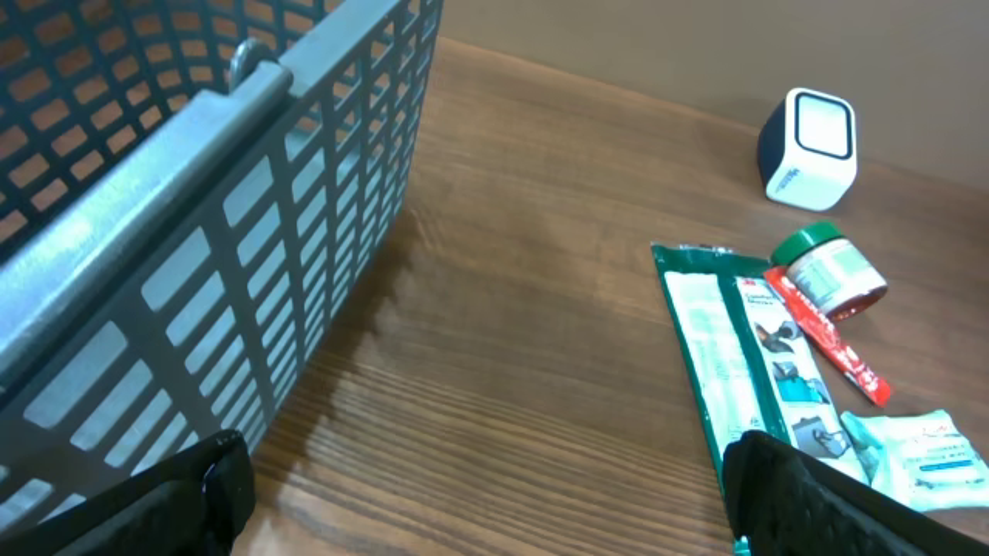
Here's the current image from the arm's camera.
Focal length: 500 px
Measured at the fingertips, my distance to the basket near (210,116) is 0.118m.
The arm's lateral step to align the jaws with the green packet is 0.225m to the right.
